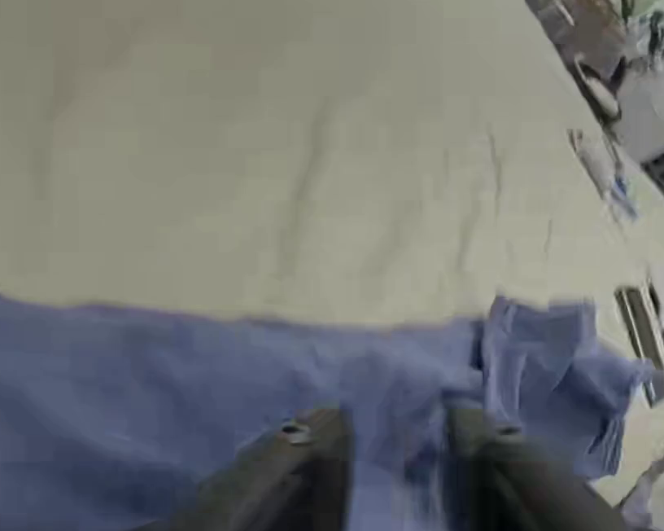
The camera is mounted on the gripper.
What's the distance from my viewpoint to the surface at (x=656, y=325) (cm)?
57.9 cm
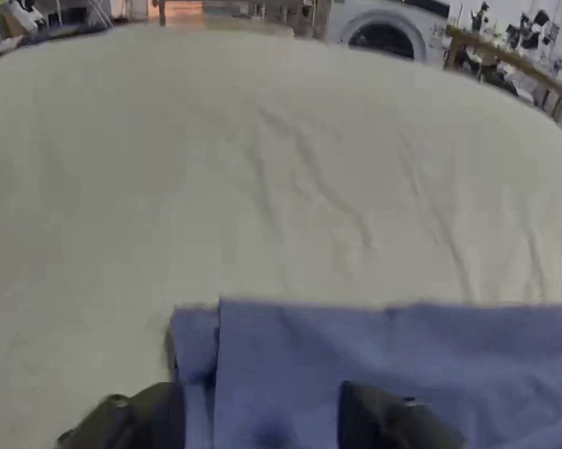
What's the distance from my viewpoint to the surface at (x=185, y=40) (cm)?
68.6 cm
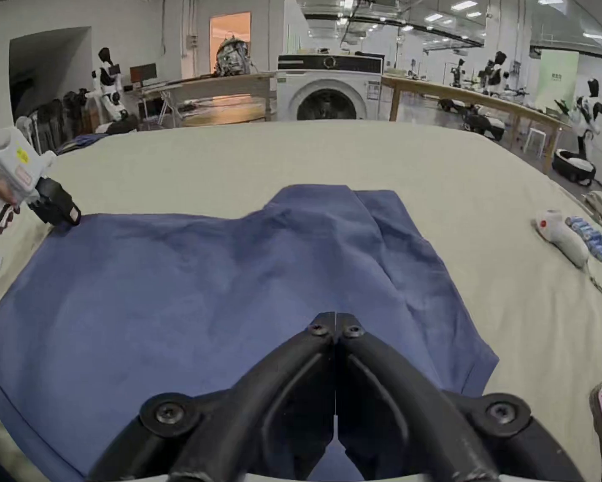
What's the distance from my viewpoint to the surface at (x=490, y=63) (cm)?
280.2 cm
